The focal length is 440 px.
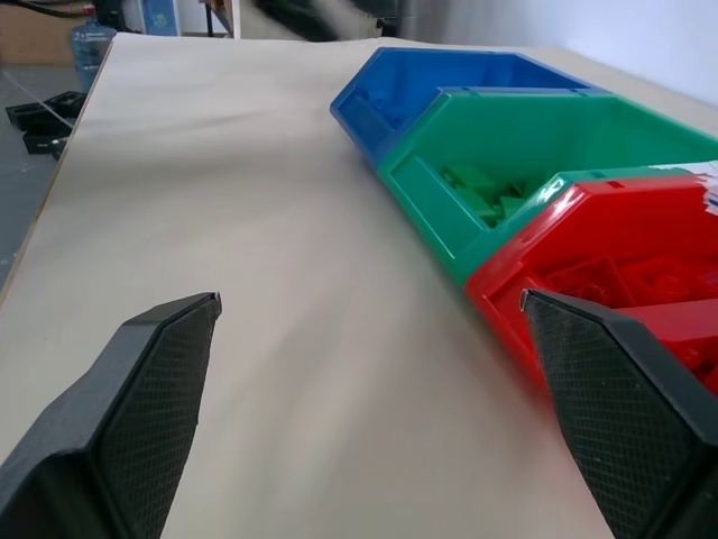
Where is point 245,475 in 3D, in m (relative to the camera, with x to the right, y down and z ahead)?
(-0.037, 0.070, 0.148)

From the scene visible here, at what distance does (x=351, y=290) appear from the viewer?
0.747 ft

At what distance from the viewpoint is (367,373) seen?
0.187m

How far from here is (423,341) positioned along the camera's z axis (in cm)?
20.3

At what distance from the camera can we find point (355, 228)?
0.898ft

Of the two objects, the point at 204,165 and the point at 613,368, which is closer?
the point at 613,368

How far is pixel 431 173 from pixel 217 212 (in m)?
0.133

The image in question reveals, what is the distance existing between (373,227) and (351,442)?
14.6cm

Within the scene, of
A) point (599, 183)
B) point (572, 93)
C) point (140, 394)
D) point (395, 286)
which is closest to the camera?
point (140, 394)

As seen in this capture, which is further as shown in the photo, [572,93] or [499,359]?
[572,93]

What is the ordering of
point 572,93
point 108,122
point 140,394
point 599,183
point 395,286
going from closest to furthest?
point 140,394, point 599,183, point 395,286, point 572,93, point 108,122

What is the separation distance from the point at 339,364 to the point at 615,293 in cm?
12.1

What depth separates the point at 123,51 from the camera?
56.4cm

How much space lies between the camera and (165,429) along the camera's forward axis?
2.81 inches

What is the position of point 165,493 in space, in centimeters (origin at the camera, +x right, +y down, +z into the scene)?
(-3.1, 3.7, 7.1)

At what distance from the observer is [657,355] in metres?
0.068

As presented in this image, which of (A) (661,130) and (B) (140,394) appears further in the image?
(A) (661,130)

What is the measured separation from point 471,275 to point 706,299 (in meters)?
0.102

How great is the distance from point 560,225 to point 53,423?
177 millimetres

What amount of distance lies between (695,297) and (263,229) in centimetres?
21.9

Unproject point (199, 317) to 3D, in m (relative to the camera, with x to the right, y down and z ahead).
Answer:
(-0.031, 0.010, 0.088)

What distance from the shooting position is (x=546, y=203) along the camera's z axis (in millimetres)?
188

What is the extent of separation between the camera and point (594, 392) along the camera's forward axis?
7.5 centimetres
